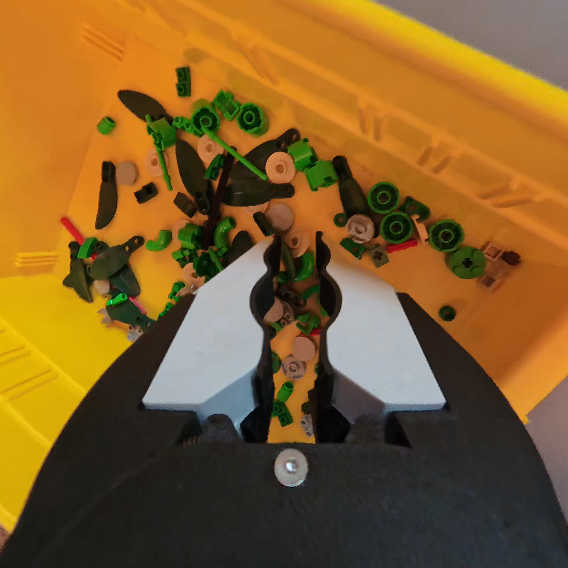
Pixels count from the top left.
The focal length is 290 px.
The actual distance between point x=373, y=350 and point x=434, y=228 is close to 9.2 cm.
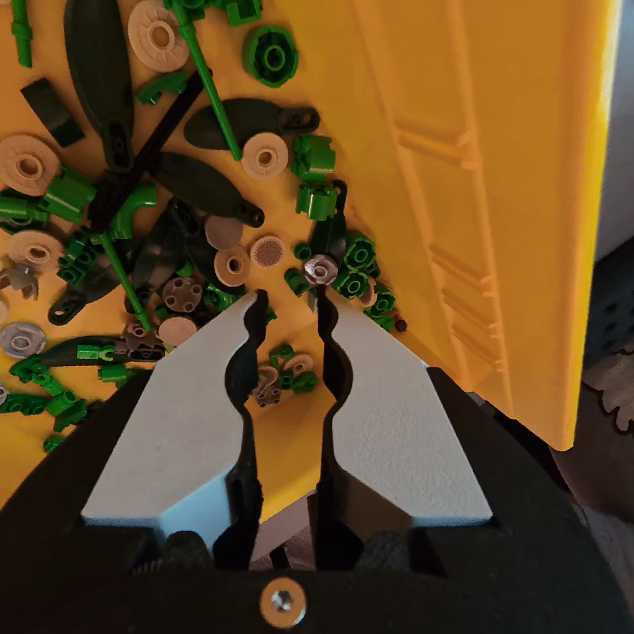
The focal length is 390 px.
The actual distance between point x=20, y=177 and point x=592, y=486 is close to 42.7 cm.
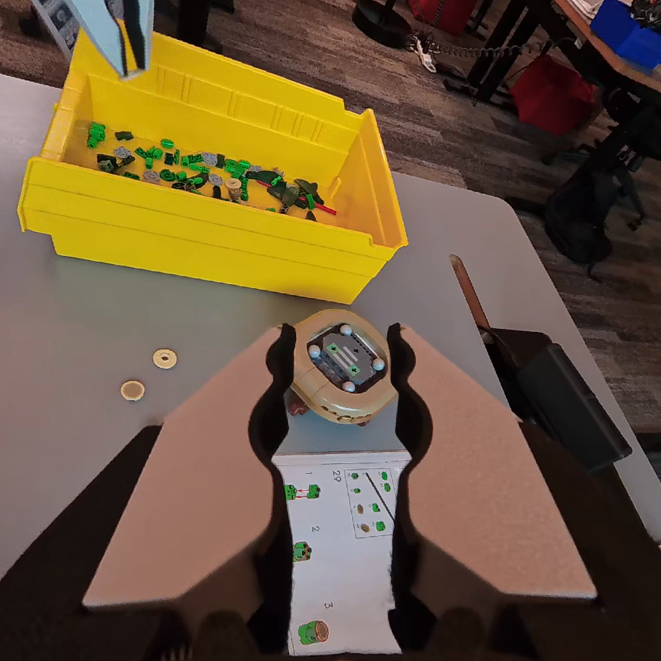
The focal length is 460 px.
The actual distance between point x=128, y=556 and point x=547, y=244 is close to 249.8 cm.
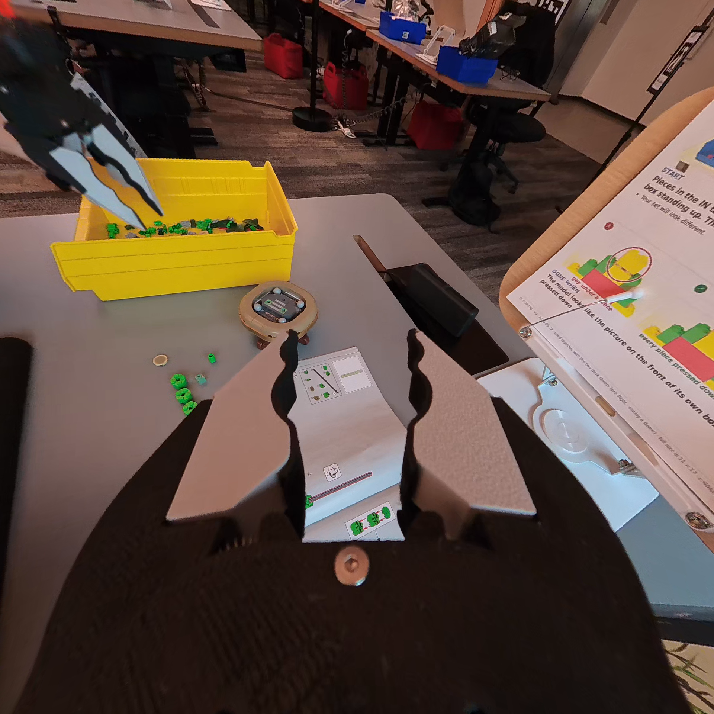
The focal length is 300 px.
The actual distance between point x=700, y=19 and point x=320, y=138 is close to 619.5 cm.
